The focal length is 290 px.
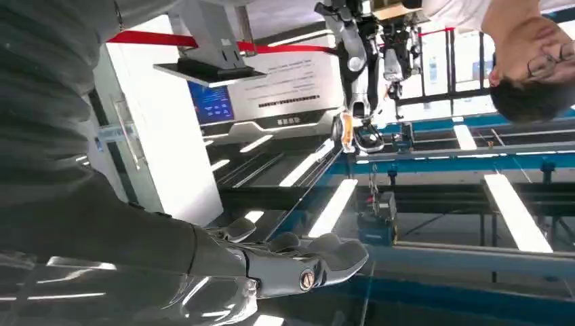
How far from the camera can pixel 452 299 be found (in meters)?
1.968

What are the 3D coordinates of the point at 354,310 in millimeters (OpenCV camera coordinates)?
(512, 1093, 2208)

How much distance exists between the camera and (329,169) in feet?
14.626

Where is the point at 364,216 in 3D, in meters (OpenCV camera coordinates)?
(0.621, 0.410, 2.362)

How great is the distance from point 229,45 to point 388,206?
158.7cm

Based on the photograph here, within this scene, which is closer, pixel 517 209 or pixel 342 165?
pixel 517 209

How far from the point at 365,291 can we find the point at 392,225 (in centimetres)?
53.2

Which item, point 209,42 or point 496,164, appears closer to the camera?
point 209,42

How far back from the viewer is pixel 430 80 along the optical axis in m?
5.713

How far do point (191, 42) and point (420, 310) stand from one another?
7.304 feet

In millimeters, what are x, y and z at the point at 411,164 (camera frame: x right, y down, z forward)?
(1798, -9, 4225)

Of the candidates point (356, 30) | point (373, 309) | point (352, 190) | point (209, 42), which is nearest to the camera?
point (209, 42)

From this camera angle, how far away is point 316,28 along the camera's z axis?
5.869 meters

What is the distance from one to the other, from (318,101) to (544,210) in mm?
4338

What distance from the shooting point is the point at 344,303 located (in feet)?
7.488

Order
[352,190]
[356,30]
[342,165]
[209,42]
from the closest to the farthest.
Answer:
1. [209,42]
2. [356,30]
3. [352,190]
4. [342,165]

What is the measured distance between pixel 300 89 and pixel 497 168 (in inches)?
154.55

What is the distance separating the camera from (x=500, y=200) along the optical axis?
2773mm

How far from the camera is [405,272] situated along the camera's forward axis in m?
2.378

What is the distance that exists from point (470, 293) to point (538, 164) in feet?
9.097

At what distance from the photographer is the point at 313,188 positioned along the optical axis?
13.028ft

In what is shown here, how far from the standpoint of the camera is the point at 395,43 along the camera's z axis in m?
3.805
